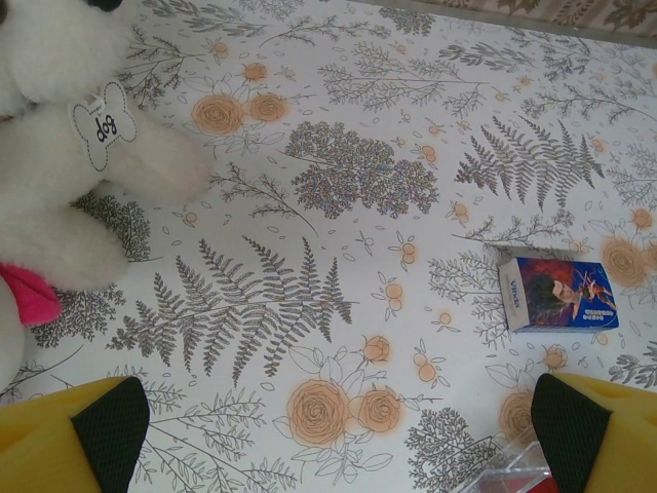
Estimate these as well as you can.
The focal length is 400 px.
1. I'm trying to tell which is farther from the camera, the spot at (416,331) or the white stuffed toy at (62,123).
The spot at (416,331)
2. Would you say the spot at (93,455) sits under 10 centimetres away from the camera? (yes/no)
Yes
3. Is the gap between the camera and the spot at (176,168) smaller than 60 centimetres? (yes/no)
Yes
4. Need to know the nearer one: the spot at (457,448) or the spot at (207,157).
The spot at (457,448)
